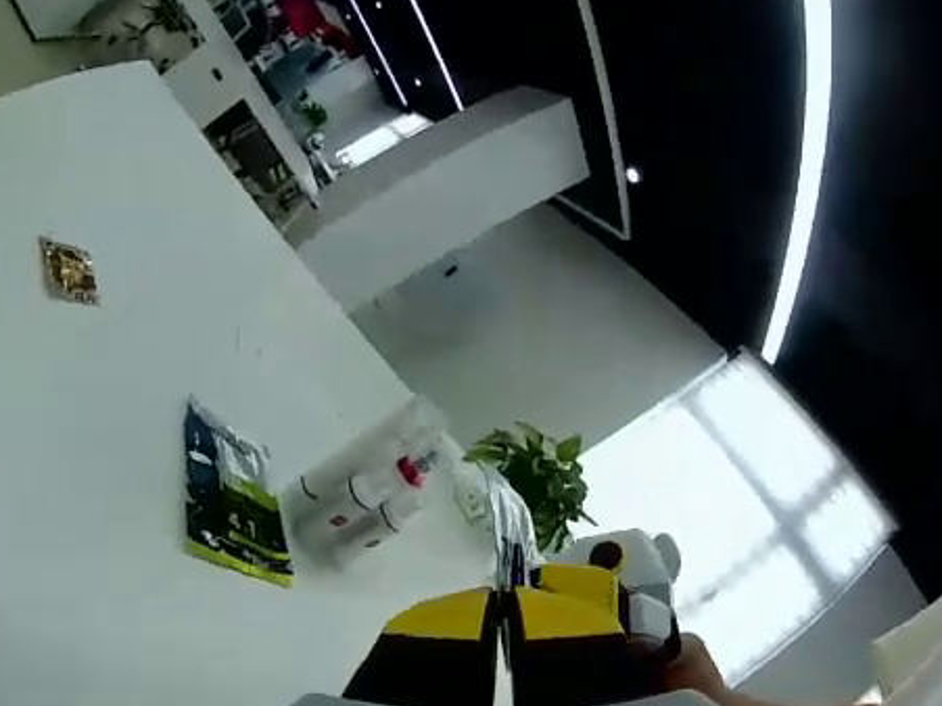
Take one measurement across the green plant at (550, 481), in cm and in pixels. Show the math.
Actual span ≈ 33.1 cm
Edges: (508, 430), (581, 519)
Span in pixels = √((581 - 508)² + (519 - 430)²) = 115 px
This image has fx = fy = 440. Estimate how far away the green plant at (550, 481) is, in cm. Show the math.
Depth = focal length · actual span / span in pixels = 440 · 33.1 / 115 = 126.6 cm
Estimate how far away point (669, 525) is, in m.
2.360
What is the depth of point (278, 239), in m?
0.903
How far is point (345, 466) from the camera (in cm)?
38.9
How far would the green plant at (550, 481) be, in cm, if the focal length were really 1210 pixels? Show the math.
Depth = focal length · actual span / span in pixels = 1210 · 33.1 / 115 = 348.3 cm
